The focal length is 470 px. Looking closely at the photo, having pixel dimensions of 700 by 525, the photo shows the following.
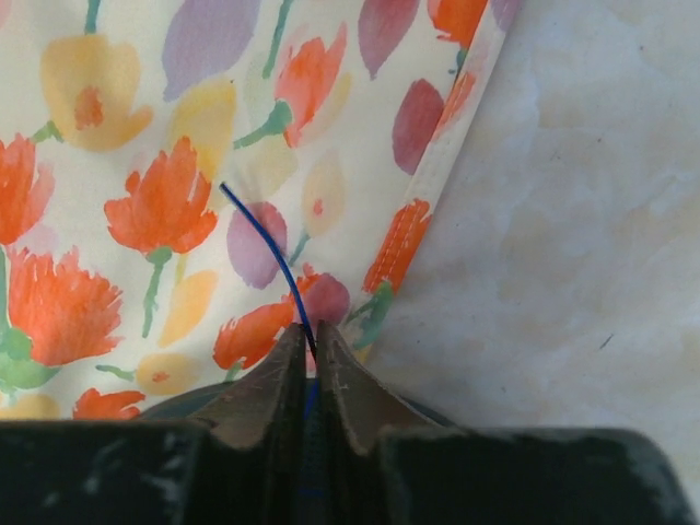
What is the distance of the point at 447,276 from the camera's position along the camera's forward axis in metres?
0.158

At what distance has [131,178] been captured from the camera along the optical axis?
127 millimetres

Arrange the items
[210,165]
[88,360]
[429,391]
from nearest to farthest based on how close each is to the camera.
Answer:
1. [210,165]
2. [88,360]
3. [429,391]

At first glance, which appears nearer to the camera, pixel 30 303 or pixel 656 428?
pixel 30 303

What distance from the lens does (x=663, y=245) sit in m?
0.156

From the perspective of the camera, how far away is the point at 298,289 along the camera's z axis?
148 millimetres

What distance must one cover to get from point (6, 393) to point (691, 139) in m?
0.228

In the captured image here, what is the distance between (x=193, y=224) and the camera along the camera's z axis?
137 mm

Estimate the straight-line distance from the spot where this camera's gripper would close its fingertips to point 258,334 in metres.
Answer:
0.020

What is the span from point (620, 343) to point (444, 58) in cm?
12.3

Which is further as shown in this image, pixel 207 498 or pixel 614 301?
pixel 614 301

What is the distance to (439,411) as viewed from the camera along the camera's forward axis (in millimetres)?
186

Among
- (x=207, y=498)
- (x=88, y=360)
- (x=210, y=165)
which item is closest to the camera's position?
(x=207, y=498)

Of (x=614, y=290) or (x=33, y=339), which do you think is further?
(x=614, y=290)

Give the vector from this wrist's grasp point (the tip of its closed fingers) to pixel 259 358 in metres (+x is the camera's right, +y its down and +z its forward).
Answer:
(-0.020, 0.013, 0.019)

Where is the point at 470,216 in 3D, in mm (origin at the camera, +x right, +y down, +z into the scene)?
(37, -14, 149)

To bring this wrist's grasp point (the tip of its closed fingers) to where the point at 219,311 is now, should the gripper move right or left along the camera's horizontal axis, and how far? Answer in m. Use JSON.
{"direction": "left", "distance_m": 0.030}

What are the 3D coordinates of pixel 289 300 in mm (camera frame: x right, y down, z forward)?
(-19, 12, 150)

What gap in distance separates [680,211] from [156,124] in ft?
0.518

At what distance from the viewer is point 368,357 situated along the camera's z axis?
0.565 feet

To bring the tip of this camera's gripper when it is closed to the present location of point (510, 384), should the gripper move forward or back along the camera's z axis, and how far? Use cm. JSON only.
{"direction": "forward", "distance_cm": 3.2}

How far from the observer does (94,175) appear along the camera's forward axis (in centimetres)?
12.5

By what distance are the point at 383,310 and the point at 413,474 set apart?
5.03 inches

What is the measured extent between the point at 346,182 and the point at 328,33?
38mm

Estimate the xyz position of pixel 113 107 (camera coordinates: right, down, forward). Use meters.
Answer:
(-0.062, -0.040, 0.120)

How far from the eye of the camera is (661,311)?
0.551 ft

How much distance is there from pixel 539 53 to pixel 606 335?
10.1cm
